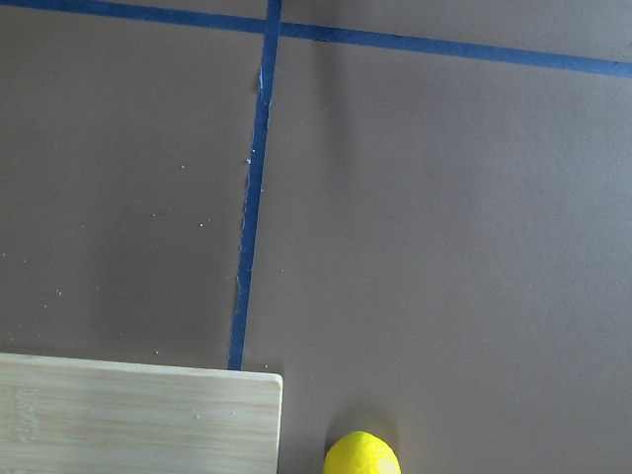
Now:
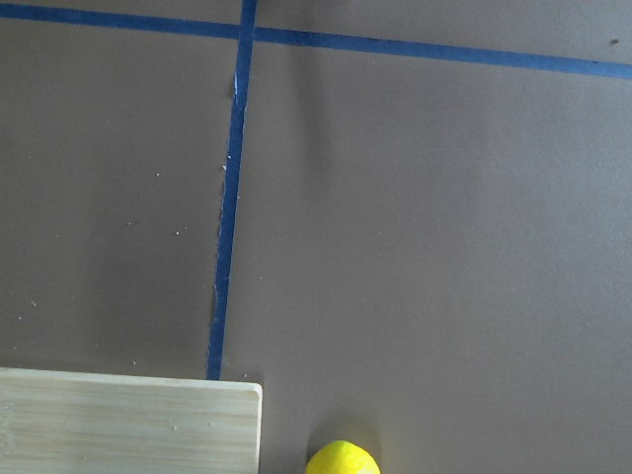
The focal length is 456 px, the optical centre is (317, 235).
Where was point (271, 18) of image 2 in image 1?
[296, 13]
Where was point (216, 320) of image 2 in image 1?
[238, 311]
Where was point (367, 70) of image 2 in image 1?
[391, 67]
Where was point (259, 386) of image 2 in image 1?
[280, 377]
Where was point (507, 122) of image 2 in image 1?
[528, 121]
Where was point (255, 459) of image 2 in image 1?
[275, 448]
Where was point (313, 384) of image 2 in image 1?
[333, 376]
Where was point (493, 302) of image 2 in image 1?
[511, 298]
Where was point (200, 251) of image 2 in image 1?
[224, 243]
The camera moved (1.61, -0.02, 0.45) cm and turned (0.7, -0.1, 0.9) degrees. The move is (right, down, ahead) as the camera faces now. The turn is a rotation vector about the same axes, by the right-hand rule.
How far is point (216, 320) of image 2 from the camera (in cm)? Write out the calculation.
Same point in image 1: (238, 311)
Lens distortion: small
Corrected for the turn = (238, 311) rotated by (-0.7, 0.1, -0.9) degrees = (240, 318)
Disparity in x = 240 − 216 = 24 px
Pixels from centre = 240 − 317 = -77 px
Depth = (focal length × move right − pixels from centre × move ahead) / disparity = (456 × 1.61 − (-77) × 0.45) / 24 = (734.16 − (-34.65)) / 24 = 768.81 / 24 = 32.0 cm
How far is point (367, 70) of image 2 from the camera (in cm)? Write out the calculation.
Same point in image 1: (391, 67)
Lens distortion: small
Corrected for the turn = (391, 67) rotated by (-0.7, 0.1, -0.9) degrees = (389, 72)
Disparity in x = 389 − 367 = 22 px
Pixels from centre = 389 − 317 = 72 px
Depth = (focal length × move right − pixels from centre × move ahead) / disparity = (456 × 1.61 − 72 × 0.45) / 22 = (734.16 − 32.4) / 22 = 701.76 / 22 = 31.9 cm
